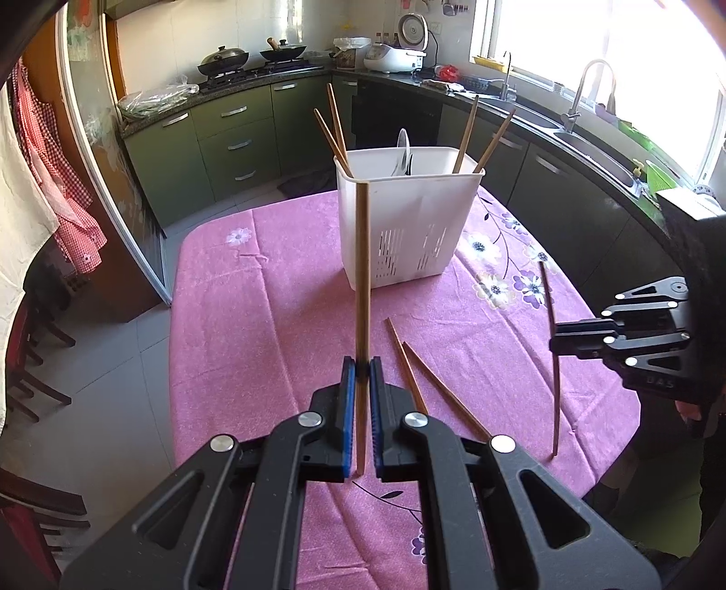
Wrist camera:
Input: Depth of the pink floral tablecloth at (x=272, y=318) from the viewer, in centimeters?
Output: 31.8
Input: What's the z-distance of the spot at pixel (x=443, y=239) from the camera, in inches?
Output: 12.0
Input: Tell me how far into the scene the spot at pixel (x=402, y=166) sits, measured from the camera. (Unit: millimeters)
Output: 266
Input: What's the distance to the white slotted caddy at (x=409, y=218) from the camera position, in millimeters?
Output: 262
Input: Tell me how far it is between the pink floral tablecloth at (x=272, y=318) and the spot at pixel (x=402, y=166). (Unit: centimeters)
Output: 22.4
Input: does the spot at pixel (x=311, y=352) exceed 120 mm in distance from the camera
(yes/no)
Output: Yes
